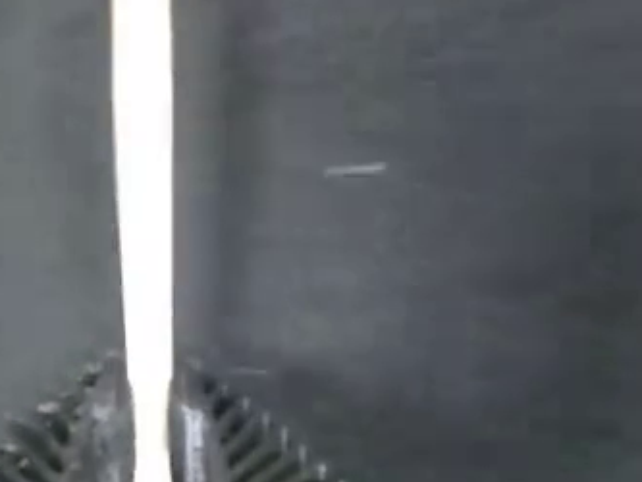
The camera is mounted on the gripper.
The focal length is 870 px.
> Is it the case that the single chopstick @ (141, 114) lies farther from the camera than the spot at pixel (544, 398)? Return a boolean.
false
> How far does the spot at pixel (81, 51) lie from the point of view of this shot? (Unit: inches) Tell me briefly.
The z-distance from the camera to the spot at pixel (81, 51) is 4.5 in.
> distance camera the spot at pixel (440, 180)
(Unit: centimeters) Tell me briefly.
The z-distance from the camera to the spot at pixel (440, 180) is 12.6 cm.
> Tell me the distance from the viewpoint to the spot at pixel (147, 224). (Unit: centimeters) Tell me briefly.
The estimated depth of the spot at pixel (147, 224) from the camera is 12.7 cm.
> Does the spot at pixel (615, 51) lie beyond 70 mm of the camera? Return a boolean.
true
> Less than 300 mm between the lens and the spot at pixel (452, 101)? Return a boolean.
true
